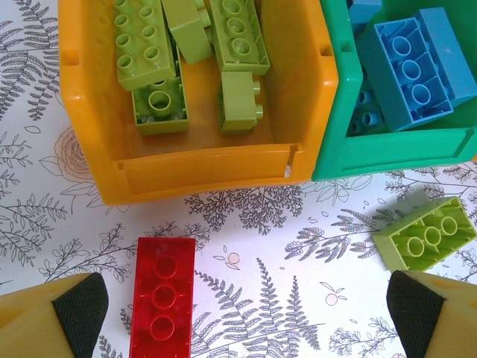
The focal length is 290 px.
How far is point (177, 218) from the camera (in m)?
0.19
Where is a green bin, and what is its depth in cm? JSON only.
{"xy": [388, 160], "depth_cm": 18.5}
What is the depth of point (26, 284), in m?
0.17
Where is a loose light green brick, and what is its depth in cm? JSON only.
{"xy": [425, 234], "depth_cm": 19.5}
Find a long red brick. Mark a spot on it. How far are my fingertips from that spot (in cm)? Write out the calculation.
Where the fingertips would meet: pixel (246, 285), depth ~ 9.4 cm
Long red brick: pixel (162, 294), depth ~ 16.0 cm
Forward = object depth - fingertip depth = 16.0 - 9.4 = 6.6 cm
Right of the fingertips ~ -4.5 cm
Down from the fingertips ~ 2.9 cm
Total distance = sqrt(forward**2 + right**2 + down**2) = sqrt(6.6**2 + (-4.5)**2 + 2.9**2) = 8.5 cm
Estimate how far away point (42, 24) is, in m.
0.20
